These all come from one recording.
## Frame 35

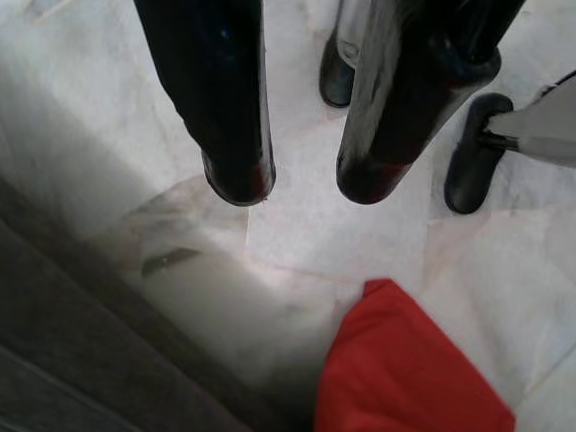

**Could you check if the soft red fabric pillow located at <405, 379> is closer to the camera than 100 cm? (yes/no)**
Yes.

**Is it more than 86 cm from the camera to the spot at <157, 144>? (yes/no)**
No.

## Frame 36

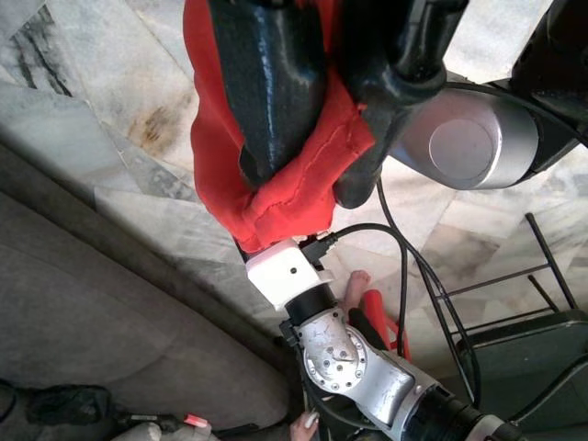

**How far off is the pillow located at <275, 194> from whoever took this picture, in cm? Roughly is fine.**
Somewhere near 7 cm.

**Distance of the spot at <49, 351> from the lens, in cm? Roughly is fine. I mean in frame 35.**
That's 32 cm.

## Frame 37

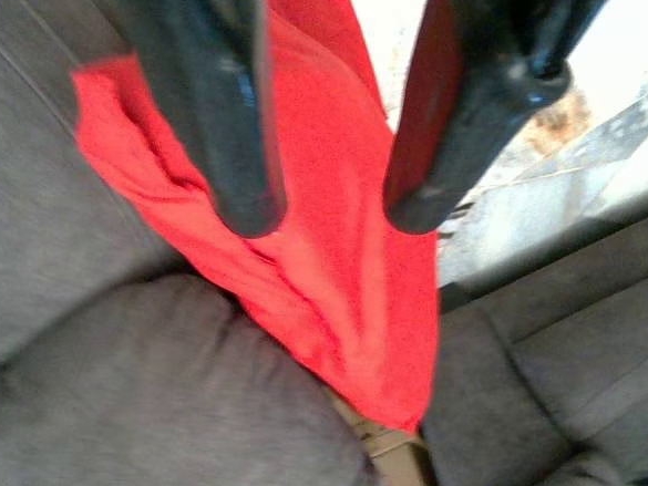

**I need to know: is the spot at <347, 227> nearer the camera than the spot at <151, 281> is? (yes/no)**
Yes.

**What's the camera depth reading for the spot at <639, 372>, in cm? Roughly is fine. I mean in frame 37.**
I'd estimate 77 cm.

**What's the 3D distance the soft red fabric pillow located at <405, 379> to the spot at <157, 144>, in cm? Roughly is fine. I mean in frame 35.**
Roughly 50 cm.

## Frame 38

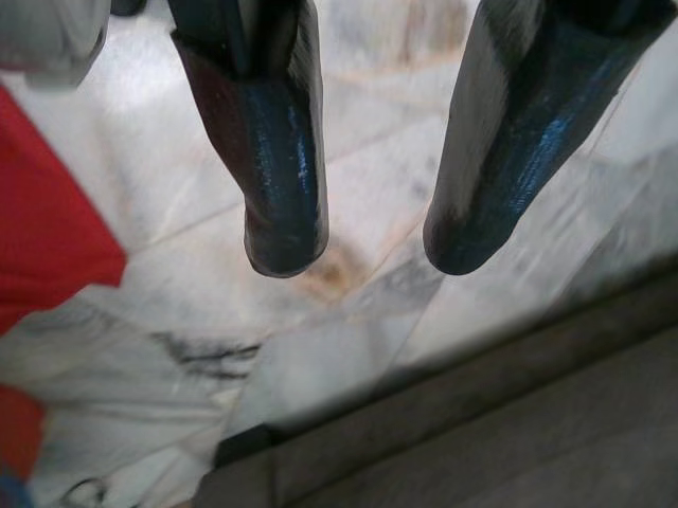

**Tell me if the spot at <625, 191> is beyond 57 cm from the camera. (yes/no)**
Yes.

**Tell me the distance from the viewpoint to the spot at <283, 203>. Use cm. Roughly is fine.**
Somewhere near 7 cm.

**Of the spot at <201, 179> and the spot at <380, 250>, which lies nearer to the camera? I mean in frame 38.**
the spot at <201, 179>

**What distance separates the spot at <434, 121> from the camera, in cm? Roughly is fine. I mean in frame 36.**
About 30 cm.

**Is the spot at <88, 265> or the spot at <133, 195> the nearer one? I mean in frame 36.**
That's the spot at <88, 265>.

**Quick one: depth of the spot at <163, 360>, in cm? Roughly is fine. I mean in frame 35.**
Estimated at 41 cm.

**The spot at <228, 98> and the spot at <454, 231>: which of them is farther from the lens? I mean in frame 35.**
That would be the spot at <454, 231>.

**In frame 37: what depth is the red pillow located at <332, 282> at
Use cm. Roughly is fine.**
The depth is 22 cm.

